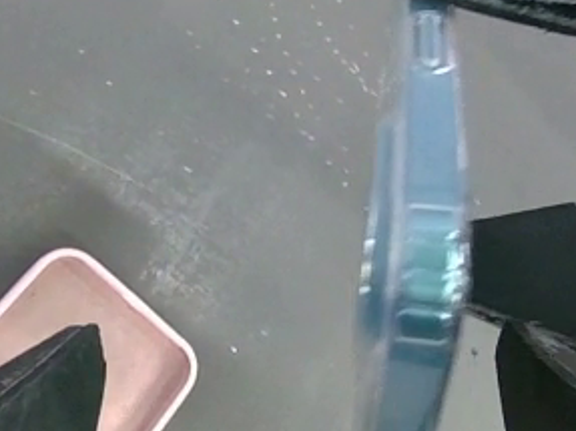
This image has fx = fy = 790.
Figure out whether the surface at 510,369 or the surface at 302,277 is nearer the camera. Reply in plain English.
The surface at 510,369 is closer to the camera.
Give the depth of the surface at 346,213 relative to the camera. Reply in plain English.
Its depth is about 0.371 m.
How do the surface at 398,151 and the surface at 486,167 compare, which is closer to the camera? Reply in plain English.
the surface at 398,151
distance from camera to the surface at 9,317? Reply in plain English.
About 0.282 m from the camera.
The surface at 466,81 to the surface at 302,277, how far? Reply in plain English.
It's about 0.158 m.
